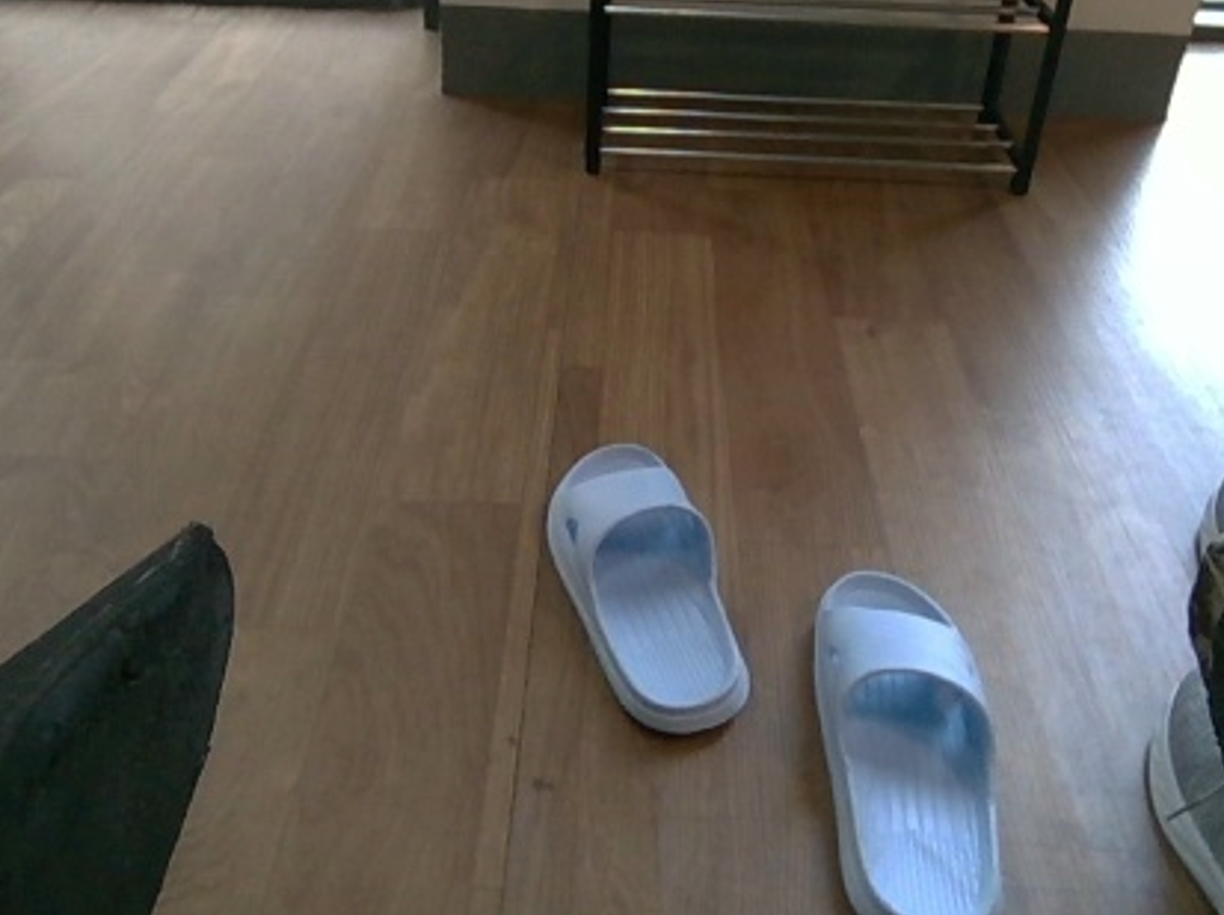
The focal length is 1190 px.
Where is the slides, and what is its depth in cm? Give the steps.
Position in the image: (647, 590)
Endpoints: (581, 623), (715, 560)
Size in the image = sqrt((715 - 581)**2 + (623 - 560)**2) = 148 px
True size ~ 10.0 cm
Distance from the camera = focal length * true size / size in the image = 1190 * 10.0 / 148 = 80.4 cm
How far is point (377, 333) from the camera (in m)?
1.04
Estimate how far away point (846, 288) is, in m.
1.12
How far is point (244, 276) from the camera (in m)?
1.12
